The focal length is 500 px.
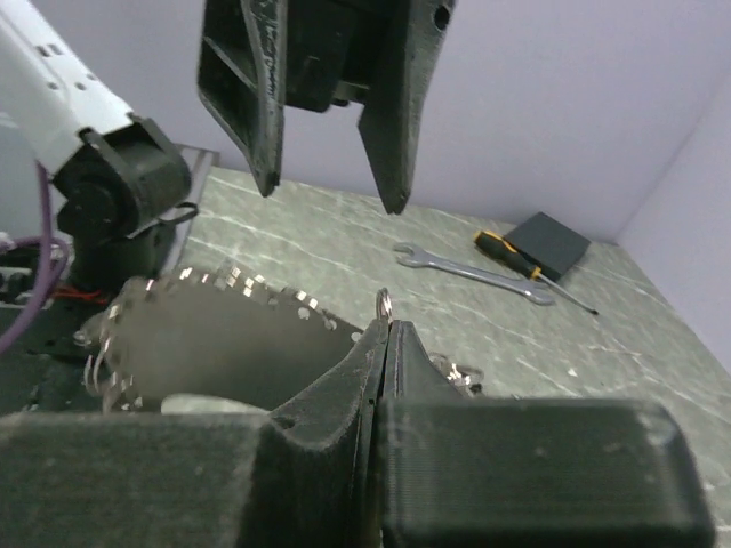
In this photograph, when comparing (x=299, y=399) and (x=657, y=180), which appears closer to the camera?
(x=299, y=399)

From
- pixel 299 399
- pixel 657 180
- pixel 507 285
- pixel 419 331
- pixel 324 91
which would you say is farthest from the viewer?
pixel 657 180

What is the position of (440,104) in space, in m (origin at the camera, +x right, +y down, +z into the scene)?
(0.108, -0.242, 0.697)

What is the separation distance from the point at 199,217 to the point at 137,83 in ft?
0.683

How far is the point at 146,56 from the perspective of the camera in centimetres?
63.3

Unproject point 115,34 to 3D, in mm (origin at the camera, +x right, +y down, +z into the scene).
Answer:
(-296, -286, 616)

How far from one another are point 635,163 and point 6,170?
0.874 metres

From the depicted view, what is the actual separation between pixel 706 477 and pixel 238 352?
1.707 feet

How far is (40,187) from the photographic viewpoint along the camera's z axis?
1.342ft

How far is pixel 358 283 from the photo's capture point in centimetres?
57.6

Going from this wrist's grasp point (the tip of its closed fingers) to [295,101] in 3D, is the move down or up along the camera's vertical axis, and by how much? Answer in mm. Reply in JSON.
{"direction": "up", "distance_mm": 98}

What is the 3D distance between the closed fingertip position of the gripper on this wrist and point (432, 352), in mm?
372

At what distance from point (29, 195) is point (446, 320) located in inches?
18.14

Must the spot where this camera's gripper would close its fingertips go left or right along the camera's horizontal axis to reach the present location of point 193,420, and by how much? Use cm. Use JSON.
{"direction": "left", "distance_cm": 2.1}

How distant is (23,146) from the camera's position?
0.614m

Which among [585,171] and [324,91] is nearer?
[324,91]

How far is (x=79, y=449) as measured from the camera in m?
0.034

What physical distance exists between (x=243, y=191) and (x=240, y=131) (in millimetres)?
484

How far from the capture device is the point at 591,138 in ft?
2.473

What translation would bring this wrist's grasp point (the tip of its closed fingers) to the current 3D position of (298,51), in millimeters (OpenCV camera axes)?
(-38, -115, 71)

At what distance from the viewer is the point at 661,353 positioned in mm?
622

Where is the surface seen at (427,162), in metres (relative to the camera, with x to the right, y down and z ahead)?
(0.097, -0.170, 0.751)

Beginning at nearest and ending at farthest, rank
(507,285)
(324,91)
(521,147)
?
(324,91) < (507,285) < (521,147)

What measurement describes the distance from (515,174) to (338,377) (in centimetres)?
74.8

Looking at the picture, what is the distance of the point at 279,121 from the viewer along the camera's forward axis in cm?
17.2

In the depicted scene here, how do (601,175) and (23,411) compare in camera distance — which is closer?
(23,411)

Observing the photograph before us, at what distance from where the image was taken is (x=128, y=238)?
41.0 cm
